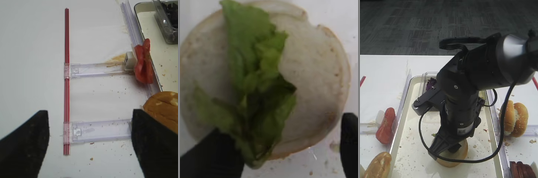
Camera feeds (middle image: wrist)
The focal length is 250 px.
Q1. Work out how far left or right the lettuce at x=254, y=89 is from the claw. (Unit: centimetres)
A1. left: 1.7

